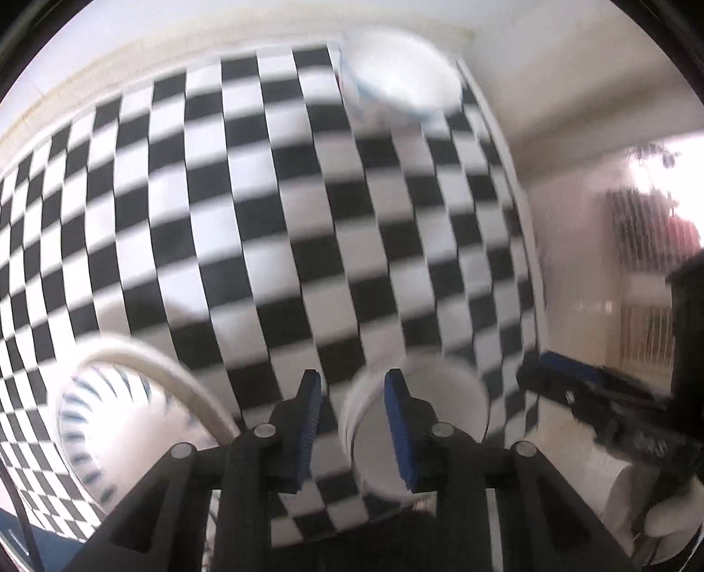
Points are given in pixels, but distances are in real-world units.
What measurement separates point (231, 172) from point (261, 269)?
0.294 ft

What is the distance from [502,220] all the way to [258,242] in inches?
10.55

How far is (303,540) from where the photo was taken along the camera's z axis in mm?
217

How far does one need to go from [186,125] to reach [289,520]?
40.7cm

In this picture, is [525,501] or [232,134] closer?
[525,501]

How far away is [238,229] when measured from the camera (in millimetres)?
212

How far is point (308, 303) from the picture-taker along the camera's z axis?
0.228 metres

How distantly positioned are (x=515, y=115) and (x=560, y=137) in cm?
7.4

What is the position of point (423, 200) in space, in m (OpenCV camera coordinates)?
(0.070, -0.084, 0.261)

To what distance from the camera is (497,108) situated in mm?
313

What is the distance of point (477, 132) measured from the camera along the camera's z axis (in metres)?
0.289

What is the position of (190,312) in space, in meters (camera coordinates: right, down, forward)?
(-0.131, 0.020, 0.199)

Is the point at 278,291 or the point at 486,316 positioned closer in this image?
the point at 278,291

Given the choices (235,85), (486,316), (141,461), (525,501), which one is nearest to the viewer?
(525,501)

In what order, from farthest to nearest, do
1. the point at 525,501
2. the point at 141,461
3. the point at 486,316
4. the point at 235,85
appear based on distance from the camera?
the point at 486,316
the point at 235,85
the point at 141,461
the point at 525,501

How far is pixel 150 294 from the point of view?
0.617 feet

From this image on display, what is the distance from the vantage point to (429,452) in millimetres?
66

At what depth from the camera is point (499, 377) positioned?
0.289 metres

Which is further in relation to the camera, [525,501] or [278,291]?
[278,291]

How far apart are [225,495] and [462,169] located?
1.084 ft

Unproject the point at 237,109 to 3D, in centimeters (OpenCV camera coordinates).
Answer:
(-10.6, -16.8, 20.9)

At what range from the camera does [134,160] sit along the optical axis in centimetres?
18.1

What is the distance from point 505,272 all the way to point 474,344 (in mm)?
93
